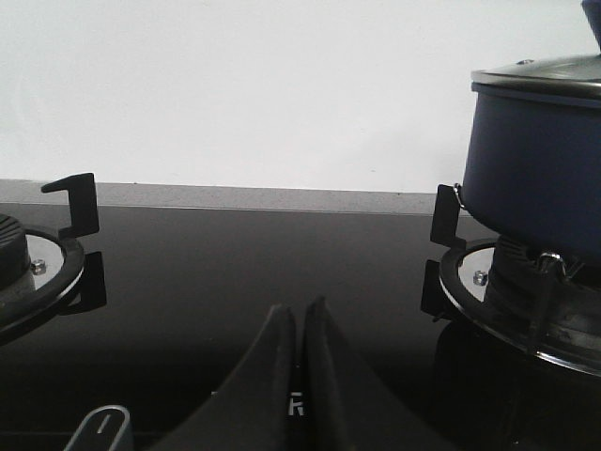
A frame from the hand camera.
Compare the point at (516, 280) with the point at (50, 57): which one is closer to the camera? -> The point at (516, 280).
The point at (25, 423) or the point at (311, 38), which one's closer? -> The point at (25, 423).
What's the depth of the point at (496, 20) in this frame? -> About 50.7 centimeters.
please estimate depth for the point at (416, 50) -> About 51.4 centimeters.
